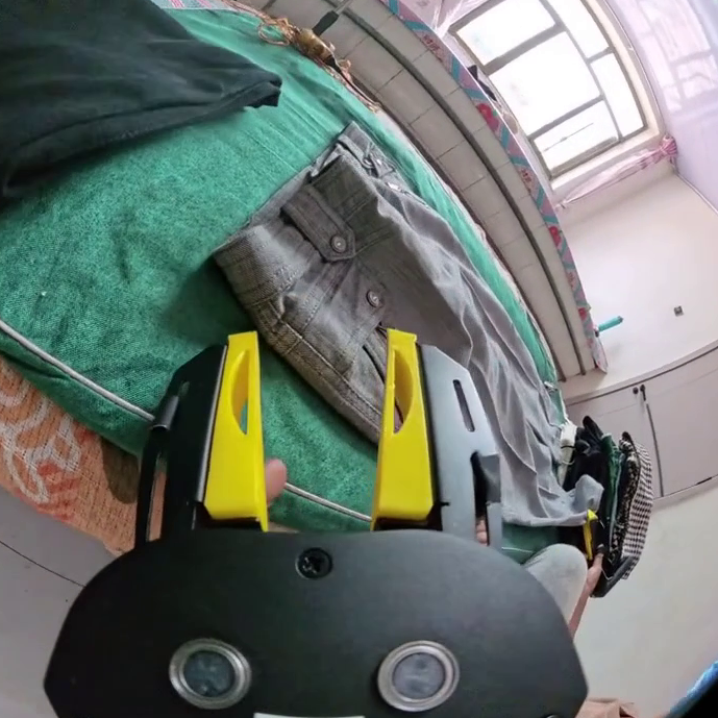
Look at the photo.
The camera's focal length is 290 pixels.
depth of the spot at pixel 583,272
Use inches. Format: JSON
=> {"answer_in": 110.7}
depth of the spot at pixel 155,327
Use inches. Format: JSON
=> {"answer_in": 5.4}
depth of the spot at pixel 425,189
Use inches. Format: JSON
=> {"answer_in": 24.3}
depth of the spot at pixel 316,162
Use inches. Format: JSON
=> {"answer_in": 12.2}
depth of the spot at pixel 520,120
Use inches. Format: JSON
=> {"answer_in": 96.2}
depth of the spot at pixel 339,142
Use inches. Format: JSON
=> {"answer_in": 14.2}
